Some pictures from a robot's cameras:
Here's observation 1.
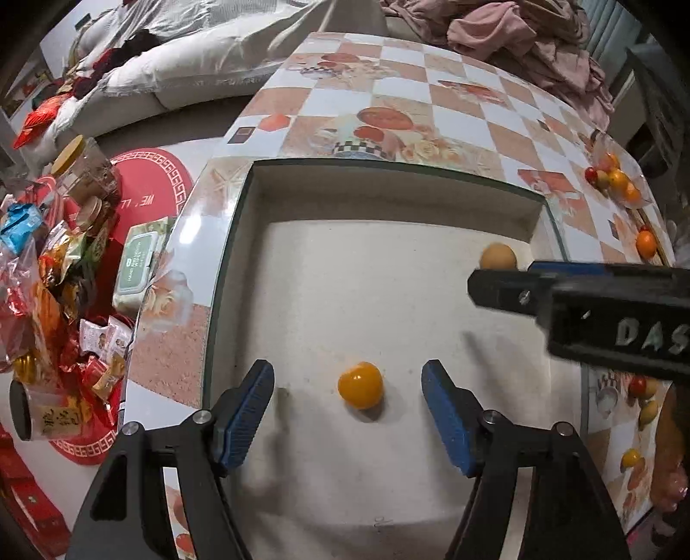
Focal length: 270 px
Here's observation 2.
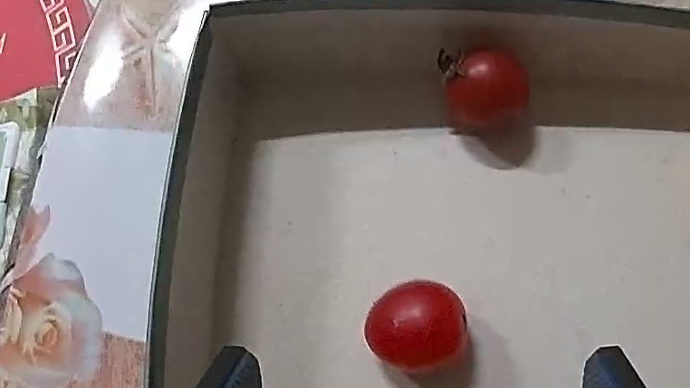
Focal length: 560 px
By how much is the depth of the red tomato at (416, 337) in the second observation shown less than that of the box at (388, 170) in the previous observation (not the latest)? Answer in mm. 26
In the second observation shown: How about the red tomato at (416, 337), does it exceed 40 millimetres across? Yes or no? no
